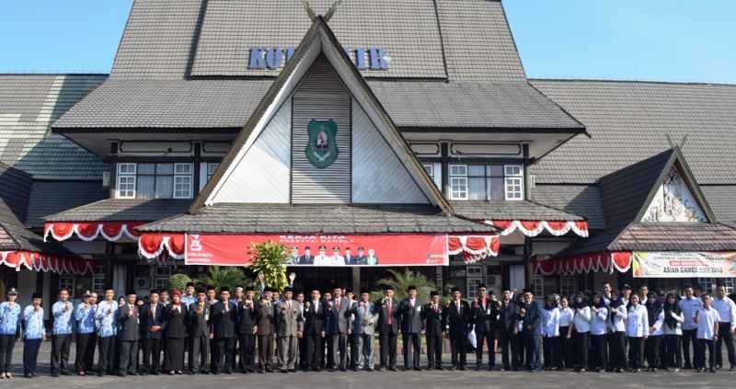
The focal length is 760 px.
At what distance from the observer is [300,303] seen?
50.7 ft

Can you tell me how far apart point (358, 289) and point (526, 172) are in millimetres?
6632

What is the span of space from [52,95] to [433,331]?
20.1m

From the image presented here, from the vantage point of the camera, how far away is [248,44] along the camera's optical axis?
26531 millimetres

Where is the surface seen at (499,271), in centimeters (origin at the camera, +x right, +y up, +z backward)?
(428, -253, -2486)

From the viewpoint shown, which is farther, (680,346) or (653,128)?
(653,128)

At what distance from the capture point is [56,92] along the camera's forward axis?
2894 cm

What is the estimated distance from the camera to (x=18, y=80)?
96.5 feet

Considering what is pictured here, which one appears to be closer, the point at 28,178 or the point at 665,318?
the point at 665,318

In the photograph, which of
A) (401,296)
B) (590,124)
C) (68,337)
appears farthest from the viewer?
(590,124)

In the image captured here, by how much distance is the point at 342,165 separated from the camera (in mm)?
20812

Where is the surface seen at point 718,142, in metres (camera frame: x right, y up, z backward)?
(13.11, 1.96, -28.42)

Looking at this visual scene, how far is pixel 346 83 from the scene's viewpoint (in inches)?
816

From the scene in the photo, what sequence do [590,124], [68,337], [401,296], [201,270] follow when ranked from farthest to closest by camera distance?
[590,124]
[201,270]
[401,296]
[68,337]

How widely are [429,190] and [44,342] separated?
35.8ft

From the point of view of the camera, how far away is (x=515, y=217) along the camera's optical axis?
2194 cm

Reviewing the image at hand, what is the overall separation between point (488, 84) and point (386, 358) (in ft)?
44.0

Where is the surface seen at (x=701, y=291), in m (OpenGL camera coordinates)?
(7.11, -2.08, -16.22)

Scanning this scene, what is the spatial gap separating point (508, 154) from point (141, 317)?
13281 mm

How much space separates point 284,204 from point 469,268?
743cm

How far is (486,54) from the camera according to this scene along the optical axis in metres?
27.2

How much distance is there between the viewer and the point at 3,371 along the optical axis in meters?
14.1

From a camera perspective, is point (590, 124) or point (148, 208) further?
point (590, 124)
